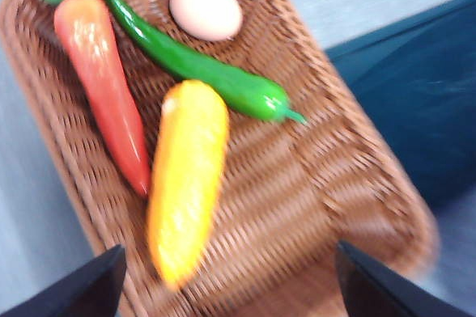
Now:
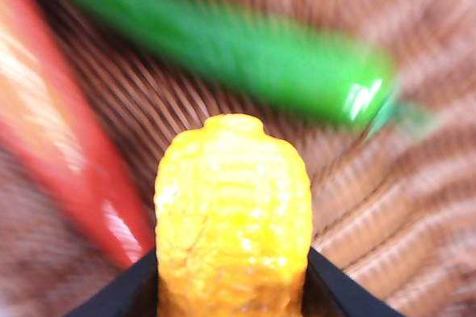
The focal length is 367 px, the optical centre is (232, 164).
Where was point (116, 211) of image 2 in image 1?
[134, 150]
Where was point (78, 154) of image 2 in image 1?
[122, 113]
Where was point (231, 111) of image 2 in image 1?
hidden
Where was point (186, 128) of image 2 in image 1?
hidden
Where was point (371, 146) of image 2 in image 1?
[279, 142]
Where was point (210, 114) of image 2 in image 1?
hidden
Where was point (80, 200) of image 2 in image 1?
[116, 139]
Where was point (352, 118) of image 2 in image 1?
[267, 114]
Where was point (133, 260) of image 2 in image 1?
[137, 182]
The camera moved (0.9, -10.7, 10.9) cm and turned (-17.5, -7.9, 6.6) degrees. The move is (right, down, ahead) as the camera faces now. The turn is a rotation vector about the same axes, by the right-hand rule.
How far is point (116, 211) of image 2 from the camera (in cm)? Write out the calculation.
In image 1: (134, 150)
Lens distortion: small
With the camera's turn undone = (134, 150) rotated by (17.5, 7.9, -6.6) degrees = (175, 44)
Shift in y = 44 − 211 = -167 px
Pixels from centre = 44 − 164 = -120 px
Depth = (focal length × move down − pixels from centre × move ahead) ÷ shift = (367 × (-10.7) − (-120) × 10.9) ÷ (-167) = (-3926.9 − (-1308)) ÷ (-167) = -2618.9 ÷ (-167) = 15.7 cm
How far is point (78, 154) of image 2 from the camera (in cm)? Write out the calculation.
In image 1: (122, 113)
Lens distortion: small
With the camera's turn undone = (122, 113) rotated by (17.5, 7.9, -6.6) degrees = (156, 5)
Shift in y = 5 − 154 = -149 px
Pixels from centre = 5 − 164 = -159 px
Depth = (focal length × move down − pixels from centre × move ahead) ÷ shift = (367 × (-10.7) − (-159) × 10.9) ÷ (-149) = (-3926.9 − (-1733.1)) ÷ (-149) = -2193.8 ÷ (-149) = 14.7 cm
